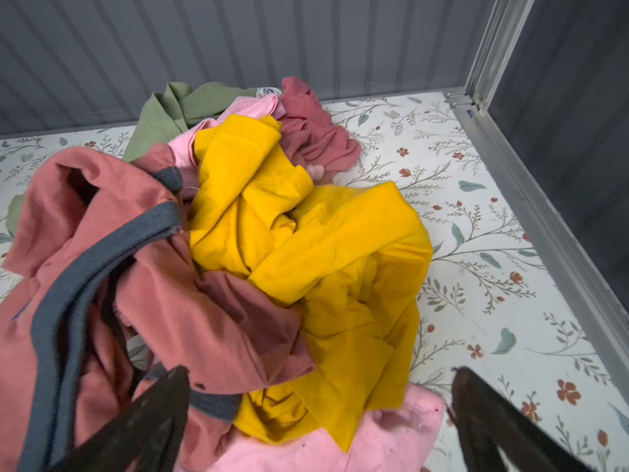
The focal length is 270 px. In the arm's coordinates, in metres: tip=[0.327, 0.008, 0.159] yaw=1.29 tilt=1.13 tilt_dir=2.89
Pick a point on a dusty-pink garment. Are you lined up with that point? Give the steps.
Dusty-pink garment: pixel (396, 436)
Where the gripper would land if it went straight down: (329, 417)
Offset right in the image ≈ 0.047 m
Offset up in the image ≈ -0.011 m
Image right, in the arm's axes = (cos(yaw), sin(yaw)) = (cos(1.29), sin(1.29)) = (0.277, 0.961)
Image up, in the arm's axes = (-sin(yaw), cos(yaw)) = (-0.961, 0.277)
Move = offset right × image right + offset up × image up = 0.047 × (0.277, 0.961) + (-0.011) × (-0.961, 0.277) = (0.024, 0.042) m
Target = tip + move = (0.327, 0.008) + (0.024, 0.042) = (0.351, 0.050) m
Distance to move = √(0.024² + 0.042²) = 0.048 m
Lined up (within 0.02 m)? 0.048 ≥ 0.02, so no
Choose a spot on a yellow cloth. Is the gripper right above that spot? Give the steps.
Yellow cloth: pixel (341, 258)
Where the gripper would land if it went straight down: (329, 417)
Offset right in the image ≈ 0.013 m
Offset up in the image ≈ 0.093 m
Image right, in the arm's axes = (cos(yaw), sin(yaw)) = (cos(1.29), sin(1.29)) = (0.277, 0.961)
Image up, in the arm's axes = (-sin(yaw), cos(yaw)) = (-0.961, 0.277)
Move = offset right × image right + offset up × image up = 0.013 × (0.277, 0.961) + 0.093 × (-0.961, 0.277) = (-0.086, 0.038) m
Target = tip + move = (0.327, 0.008) + (-0.086, 0.038) = (0.241, 0.046) m
Distance to move = √((-0.086)² + 0.038²) = 0.094 m
Lined up (within 0.02 m)? 0.094 ≥ 0.02, so no
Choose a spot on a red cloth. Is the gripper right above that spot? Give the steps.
Red cloth: pixel (317, 136)
Where the gripper would land if it went straight down: (329, 417)
Offset right in the image ≈ -0.009 m
Offset up in the image ≈ 0.280 m
Image right, in the arm's axes = (cos(yaw), sin(yaw)) = (cos(1.29), sin(1.29)) = (0.277, 0.961)
Image up, in the arm's axes = (-sin(yaw), cos(yaw)) = (-0.961, 0.277)
Move = offset right × image right + offset up × image up = -0.009 × (0.277, 0.961) + 0.280 × (-0.961, 0.277) = (-0.272, 0.069) m
Target = tip + move = (0.327, 0.008) + (-0.272, 0.069) = (0.055, 0.077) m
Distance to move = √((-0.272)² + 0.069²) = 0.281 m
Lined up (within 0.02 m)? 0.281 ≥ 0.02, so no
